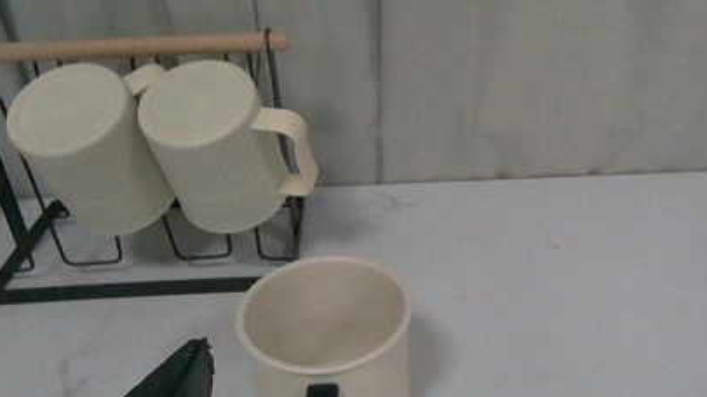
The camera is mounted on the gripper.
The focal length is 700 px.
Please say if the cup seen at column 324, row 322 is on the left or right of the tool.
left
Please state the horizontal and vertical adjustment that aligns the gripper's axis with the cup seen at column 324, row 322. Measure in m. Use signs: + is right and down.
-0.064, 0.227
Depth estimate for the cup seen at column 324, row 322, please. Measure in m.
0.443
